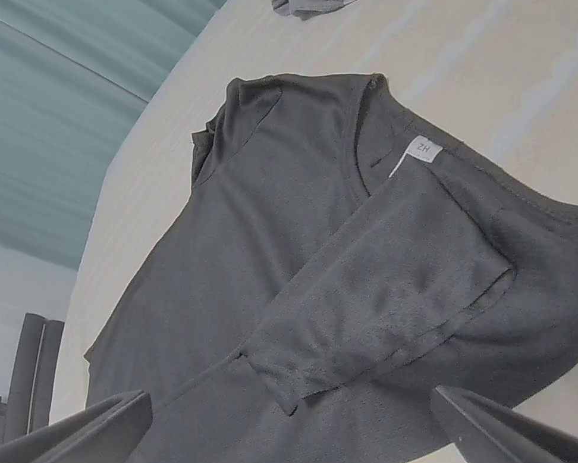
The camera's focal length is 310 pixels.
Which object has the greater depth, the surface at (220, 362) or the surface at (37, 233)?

surface at (37, 233)

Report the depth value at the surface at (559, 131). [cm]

12.1

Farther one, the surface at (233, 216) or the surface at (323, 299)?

surface at (233, 216)

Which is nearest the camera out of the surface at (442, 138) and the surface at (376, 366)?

surface at (376, 366)

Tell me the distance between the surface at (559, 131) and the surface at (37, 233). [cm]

264.3

